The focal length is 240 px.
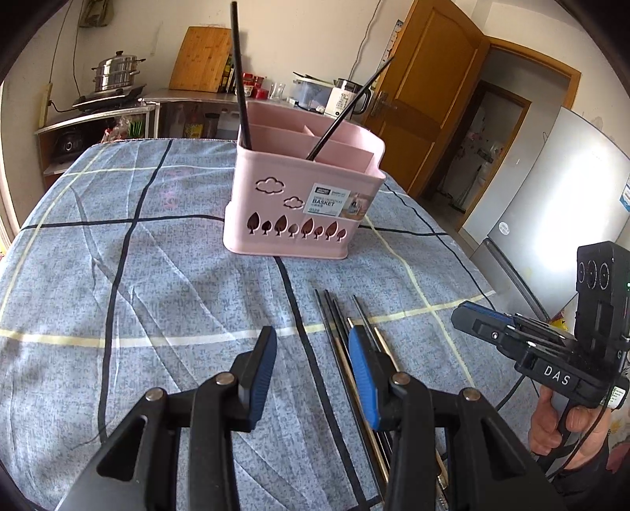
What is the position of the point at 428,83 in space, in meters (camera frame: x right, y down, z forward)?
(0.756, -1.212, 1.073)

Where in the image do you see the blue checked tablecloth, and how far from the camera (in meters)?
[158, 275], 0.185 meters

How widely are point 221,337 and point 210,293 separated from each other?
0.04 meters

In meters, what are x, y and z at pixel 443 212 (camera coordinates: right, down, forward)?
(1.859, -0.815, 2.974)

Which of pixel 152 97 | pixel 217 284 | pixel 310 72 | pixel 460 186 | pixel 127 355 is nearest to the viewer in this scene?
pixel 127 355

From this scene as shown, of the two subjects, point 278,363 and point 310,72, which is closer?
point 278,363

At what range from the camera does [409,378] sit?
3.00 inches

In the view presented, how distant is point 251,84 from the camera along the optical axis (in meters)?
1.07

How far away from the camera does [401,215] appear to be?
43.2 cm

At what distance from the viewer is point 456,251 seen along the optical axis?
16.10 inches

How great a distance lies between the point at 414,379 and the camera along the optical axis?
75mm

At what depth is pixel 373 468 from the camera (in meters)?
0.13

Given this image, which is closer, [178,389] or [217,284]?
[178,389]

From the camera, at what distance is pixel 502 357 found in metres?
0.25

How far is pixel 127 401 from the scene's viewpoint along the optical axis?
0.11 meters

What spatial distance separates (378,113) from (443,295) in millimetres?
1353

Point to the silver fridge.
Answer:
(551, 204)

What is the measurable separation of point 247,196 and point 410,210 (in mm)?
379
